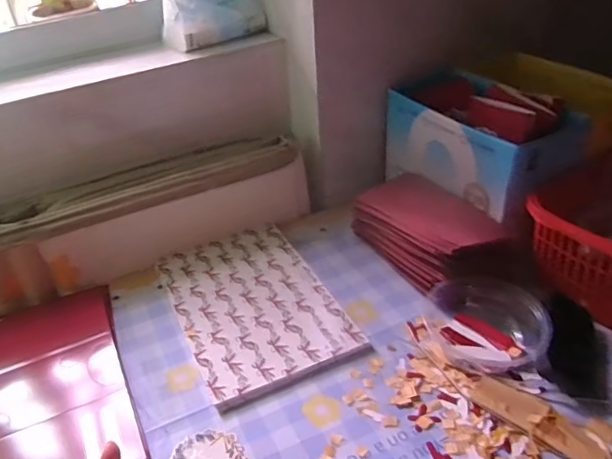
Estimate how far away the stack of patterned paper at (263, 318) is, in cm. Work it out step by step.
Edges: (211, 400), (364, 334)
Actual size ~ 20.0 cm
Apparent size = sqrt((364 - 211)**2 + (400 - 334)**2) = 167 px
Focal length ~ 520 px
Distance = focal length * actual size / apparent size = 520 * 20.0 / 167 = 62.3 cm
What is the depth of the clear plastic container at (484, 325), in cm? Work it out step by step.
Edges: (432, 321), (550, 321)
Actual size ~ 12.0 cm
Apparent size = 550 - 432 = 118 px
Distance = focal length * actual size / apparent size = 520 * 12.0 / 118 = 52.9 cm
